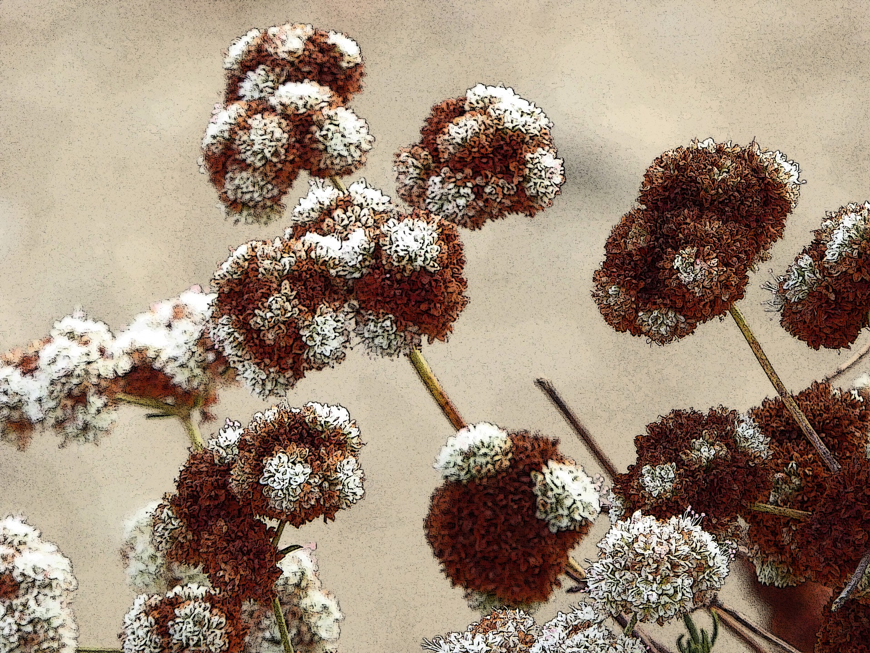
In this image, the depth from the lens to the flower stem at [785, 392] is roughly 0.233 meters.
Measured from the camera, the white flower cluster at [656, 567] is 0.202 meters away.
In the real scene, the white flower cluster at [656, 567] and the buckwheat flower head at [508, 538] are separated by 0.031 meters, point to point.
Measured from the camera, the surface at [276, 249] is 0.228 meters away.
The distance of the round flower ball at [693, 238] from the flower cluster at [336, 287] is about 0.062 meters.
